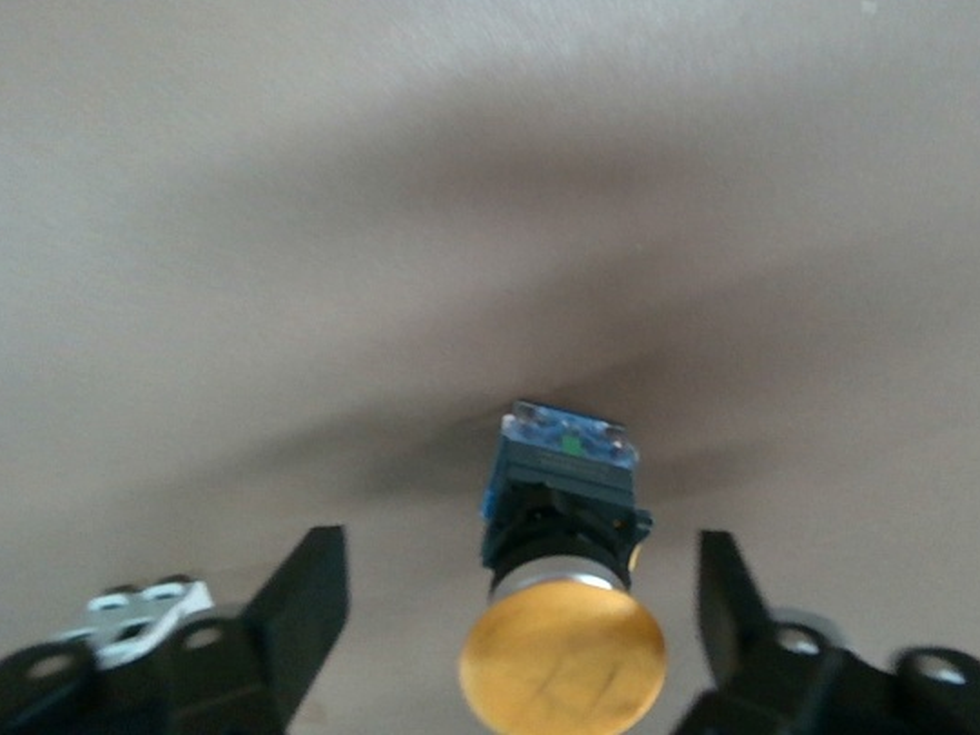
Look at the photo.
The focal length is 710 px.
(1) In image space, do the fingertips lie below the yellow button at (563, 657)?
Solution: No.
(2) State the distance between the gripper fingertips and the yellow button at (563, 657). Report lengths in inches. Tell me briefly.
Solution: Straight-line range from the fingertips to the yellow button at (563, 657): 1.5 in.
